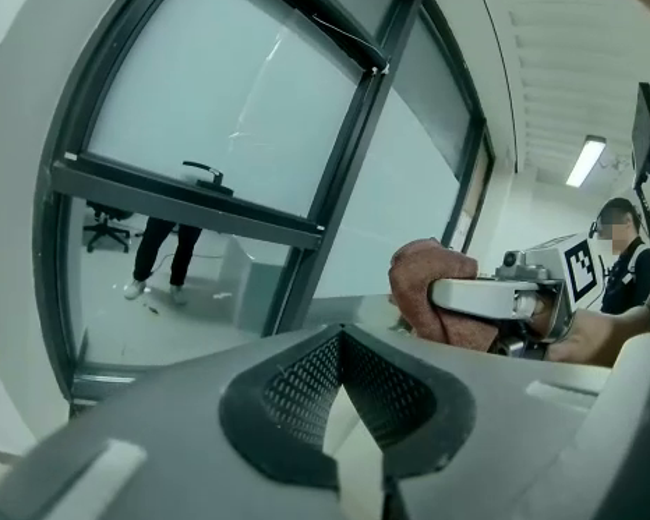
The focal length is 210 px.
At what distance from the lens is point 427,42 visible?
880 millimetres

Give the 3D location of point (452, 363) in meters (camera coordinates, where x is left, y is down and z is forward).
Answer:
(-0.047, 0.041, 0.071)

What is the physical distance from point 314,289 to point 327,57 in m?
1.002

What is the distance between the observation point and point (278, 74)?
55.9 centimetres

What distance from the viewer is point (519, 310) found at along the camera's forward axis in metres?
0.145

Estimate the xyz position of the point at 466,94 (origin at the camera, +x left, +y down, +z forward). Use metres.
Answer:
(-1.359, -1.558, 1.374)

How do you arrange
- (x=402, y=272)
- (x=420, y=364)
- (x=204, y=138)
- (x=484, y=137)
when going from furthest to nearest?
(x=484, y=137) > (x=204, y=138) > (x=402, y=272) > (x=420, y=364)

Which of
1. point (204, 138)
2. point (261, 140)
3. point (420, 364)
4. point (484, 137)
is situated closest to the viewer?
point (420, 364)

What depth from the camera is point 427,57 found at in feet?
3.090

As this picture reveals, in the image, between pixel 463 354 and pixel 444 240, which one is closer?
pixel 463 354

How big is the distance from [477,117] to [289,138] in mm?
2325

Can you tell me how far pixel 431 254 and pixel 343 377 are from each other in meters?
0.139

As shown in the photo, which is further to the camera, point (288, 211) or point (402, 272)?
point (288, 211)

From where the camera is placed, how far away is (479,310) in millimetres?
157

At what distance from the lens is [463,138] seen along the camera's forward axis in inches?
65.25

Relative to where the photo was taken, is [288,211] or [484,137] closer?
[288,211]

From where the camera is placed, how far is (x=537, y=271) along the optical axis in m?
0.151

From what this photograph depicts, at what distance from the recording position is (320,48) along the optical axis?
1.891 ft

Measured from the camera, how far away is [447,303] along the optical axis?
0.548 ft

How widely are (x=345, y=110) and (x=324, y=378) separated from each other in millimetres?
979

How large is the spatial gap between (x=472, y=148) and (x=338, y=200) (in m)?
2.020

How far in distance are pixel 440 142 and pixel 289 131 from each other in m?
1.350

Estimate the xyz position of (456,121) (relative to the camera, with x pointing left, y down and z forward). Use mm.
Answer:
(-1211, -1239, 1456)
